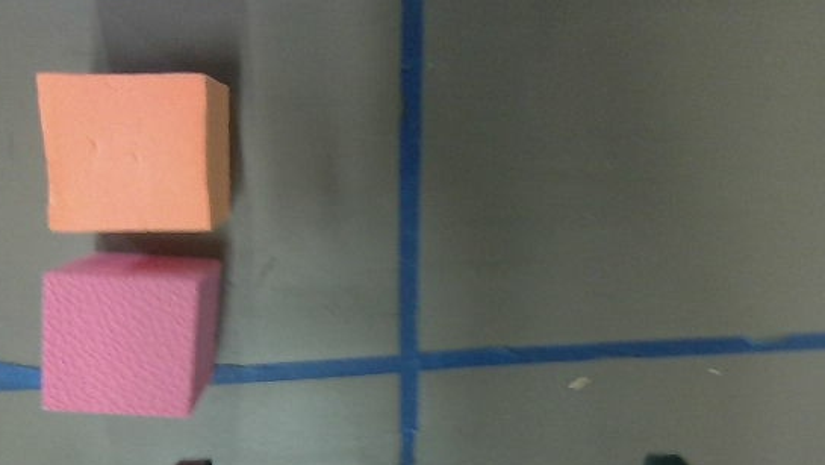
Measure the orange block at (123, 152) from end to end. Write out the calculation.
Actual size ≈ 6.8 cm
Edges: (46, 152), (227, 152)
Apparent size = 227 - 46 = 181 px
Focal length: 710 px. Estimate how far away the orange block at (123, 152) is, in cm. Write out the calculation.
Depth = focal length · actual size / apparent size = 710 · 6.8 / 181 = 26.7 cm
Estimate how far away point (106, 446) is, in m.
0.35
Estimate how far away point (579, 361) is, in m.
0.36
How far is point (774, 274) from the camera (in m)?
0.36
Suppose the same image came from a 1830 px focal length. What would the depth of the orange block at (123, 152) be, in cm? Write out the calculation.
Depth = focal length · actual size / apparent size = 1830 · 6.8 / 181 = 68.8 cm
